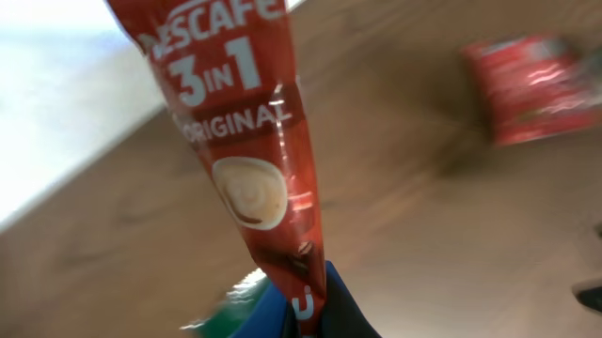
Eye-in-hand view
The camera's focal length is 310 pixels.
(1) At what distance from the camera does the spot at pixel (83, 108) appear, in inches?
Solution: About 17.1 in from the camera.
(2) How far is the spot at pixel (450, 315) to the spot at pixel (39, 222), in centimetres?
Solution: Around 57.1 cm.
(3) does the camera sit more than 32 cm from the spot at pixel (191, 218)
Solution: yes
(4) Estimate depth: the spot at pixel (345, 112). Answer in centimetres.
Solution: Estimated at 45.0 cm.
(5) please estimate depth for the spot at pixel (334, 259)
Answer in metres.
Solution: It's 0.395 m away.
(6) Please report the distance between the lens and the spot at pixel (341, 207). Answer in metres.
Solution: Its depth is about 0.412 m.
